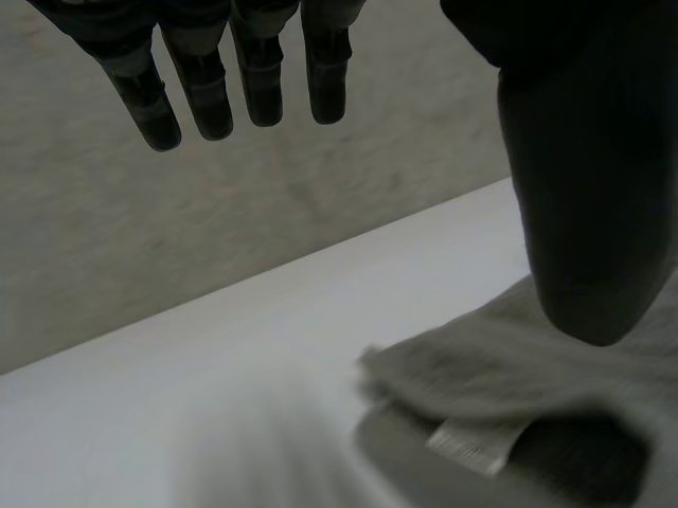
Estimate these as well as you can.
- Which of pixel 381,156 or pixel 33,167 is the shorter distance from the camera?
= pixel 33,167
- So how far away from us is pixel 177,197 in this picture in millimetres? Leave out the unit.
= 620
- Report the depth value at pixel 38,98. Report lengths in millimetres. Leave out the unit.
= 531
